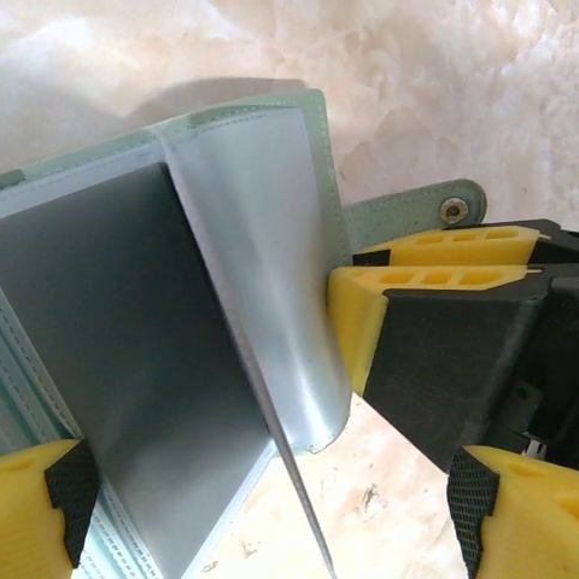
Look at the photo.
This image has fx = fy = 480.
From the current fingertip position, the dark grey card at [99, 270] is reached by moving 38 mm to the left, 31 mm up and 26 mm forward.
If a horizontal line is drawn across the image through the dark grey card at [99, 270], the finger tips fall below it.
